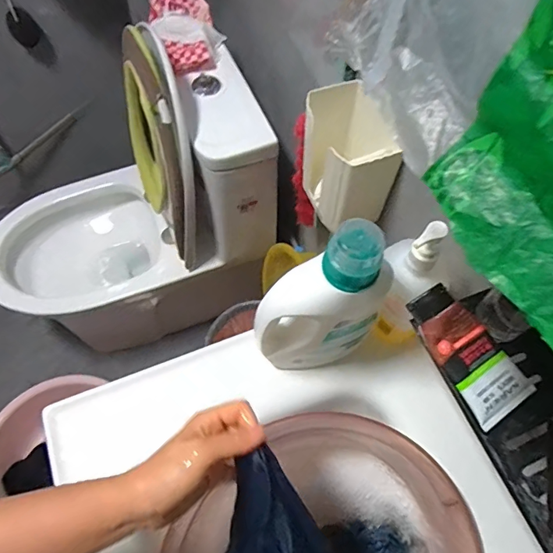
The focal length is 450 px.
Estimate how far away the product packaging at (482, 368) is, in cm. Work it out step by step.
Edge pixels: (415, 298), (514, 410)
Real span ≈ 14.0 cm
Apparent span = √((514 − 415)² + (410 − 298)²) = 149 px
Depth = focal length × real span ÷ apparent span = 450 × 14.0 ÷ 149 = 42.3 cm
